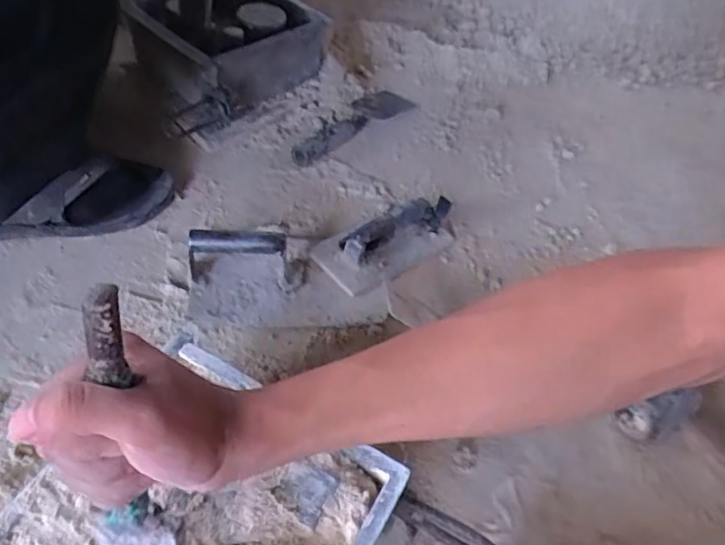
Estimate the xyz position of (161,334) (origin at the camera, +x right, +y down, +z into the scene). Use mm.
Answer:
(-217, 67, 664)

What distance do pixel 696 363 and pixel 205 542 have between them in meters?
0.322

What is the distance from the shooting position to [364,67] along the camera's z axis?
105.5 centimetres

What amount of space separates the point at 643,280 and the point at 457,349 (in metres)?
0.099

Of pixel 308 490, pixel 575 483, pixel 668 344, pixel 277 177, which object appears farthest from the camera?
pixel 277 177

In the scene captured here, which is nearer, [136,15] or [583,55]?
[136,15]

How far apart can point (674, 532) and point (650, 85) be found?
0.863 metres

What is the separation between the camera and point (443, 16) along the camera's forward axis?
1196 millimetres

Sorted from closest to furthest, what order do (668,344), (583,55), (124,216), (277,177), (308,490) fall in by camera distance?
(668,344)
(308,490)
(124,216)
(277,177)
(583,55)

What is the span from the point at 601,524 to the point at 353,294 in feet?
1.135

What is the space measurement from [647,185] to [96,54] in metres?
0.835

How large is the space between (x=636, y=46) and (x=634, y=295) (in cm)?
108.0

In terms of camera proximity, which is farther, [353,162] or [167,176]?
[353,162]

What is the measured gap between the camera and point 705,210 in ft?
3.250

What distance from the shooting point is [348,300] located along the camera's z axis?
0.716 meters

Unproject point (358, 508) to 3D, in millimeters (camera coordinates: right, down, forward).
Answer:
(-3, 168, 440)

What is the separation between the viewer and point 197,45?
0.818 meters

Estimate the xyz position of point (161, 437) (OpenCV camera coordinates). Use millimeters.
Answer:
(-85, 70, 259)

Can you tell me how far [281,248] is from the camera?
0.682m

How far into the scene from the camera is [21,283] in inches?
27.43

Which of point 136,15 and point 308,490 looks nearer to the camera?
point 308,490

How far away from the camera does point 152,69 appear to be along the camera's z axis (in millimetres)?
917

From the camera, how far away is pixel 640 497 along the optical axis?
611 mm
